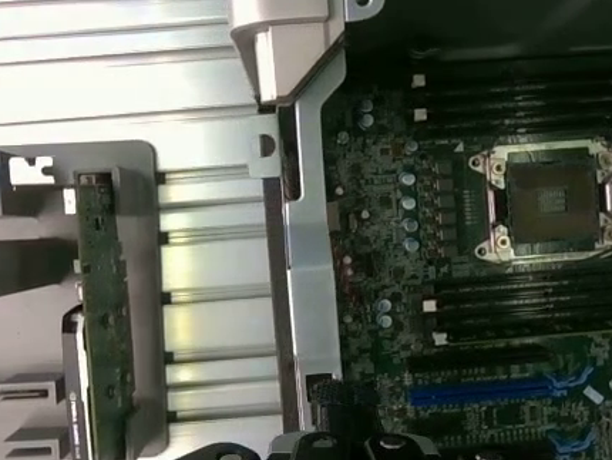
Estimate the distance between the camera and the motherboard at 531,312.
approx. 13.8 inches

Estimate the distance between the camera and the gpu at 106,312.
approx. 12.3 inches

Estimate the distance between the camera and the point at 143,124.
approx. 14.6 inches

